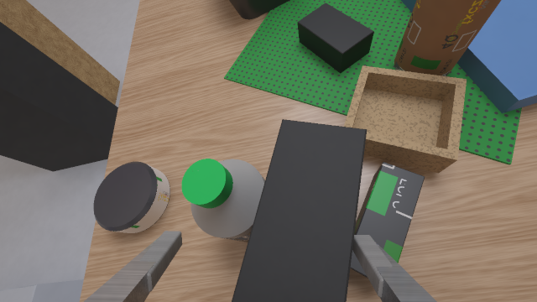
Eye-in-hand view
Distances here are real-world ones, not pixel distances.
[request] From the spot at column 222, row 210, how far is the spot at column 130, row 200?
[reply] 17.1 cm
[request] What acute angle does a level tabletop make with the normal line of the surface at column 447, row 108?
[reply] 0°
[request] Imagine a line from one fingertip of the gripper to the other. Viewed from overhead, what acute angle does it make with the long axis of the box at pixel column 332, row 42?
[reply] 54°
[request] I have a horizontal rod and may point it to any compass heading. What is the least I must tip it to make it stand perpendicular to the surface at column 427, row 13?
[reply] 0°
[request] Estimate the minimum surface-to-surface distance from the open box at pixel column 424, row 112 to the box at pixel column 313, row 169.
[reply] 6.0 cm
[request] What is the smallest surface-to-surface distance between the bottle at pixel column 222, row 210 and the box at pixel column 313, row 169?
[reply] 1.5 cm
